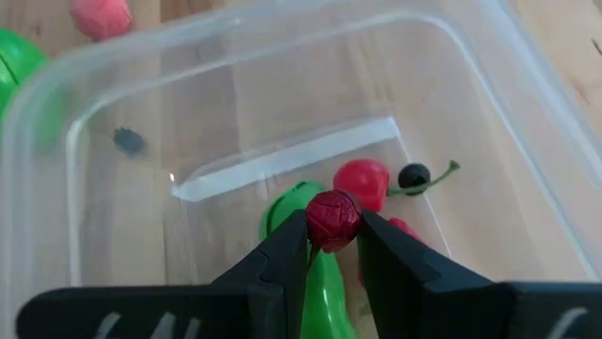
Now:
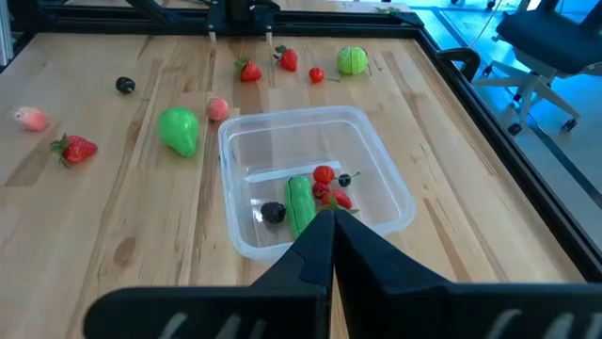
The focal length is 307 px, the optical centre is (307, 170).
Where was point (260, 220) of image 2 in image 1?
hidden
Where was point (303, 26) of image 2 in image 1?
out of view
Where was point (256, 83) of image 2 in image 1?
out of view
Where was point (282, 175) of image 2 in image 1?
[265, 173]
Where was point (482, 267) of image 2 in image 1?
out of view
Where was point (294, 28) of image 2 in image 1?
out of view
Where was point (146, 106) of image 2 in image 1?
out of view
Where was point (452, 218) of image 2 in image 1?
out of view
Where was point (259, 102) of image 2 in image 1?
out of view
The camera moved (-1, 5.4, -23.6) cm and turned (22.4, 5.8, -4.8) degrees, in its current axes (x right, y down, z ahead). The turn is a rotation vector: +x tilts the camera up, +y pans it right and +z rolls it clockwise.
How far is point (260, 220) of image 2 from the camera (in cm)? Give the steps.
Match in image 1: hidden, so can't triangulate
Depth by eye ≈ 33.9 cm
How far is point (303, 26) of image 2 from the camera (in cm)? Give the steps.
Match in image 1: out of view, so can't triangulate
Depth by eye ≈ 60.6 cm
